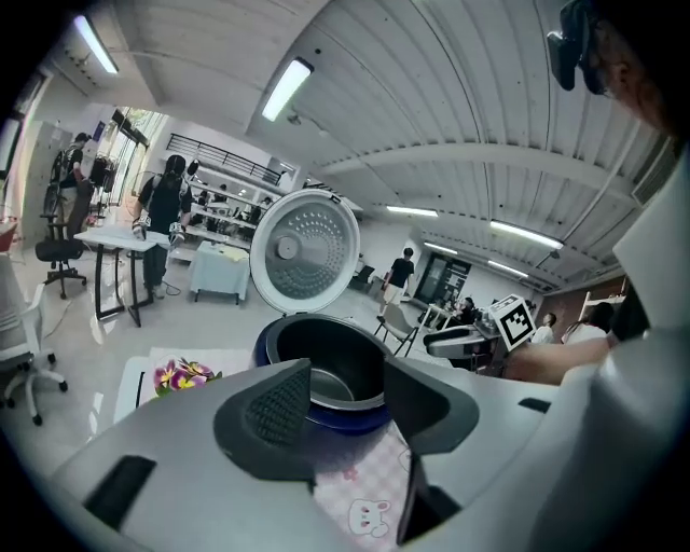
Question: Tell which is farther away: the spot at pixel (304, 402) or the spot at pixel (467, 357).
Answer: The spot at pixel (467, 357).

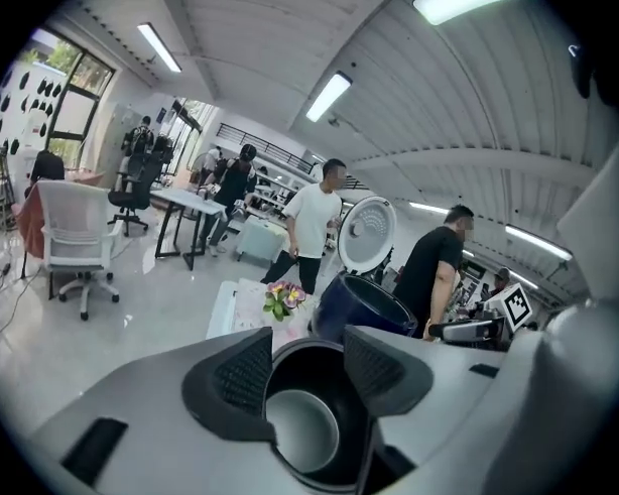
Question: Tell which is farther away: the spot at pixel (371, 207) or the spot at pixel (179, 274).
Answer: The spot at pixel (179, 274).

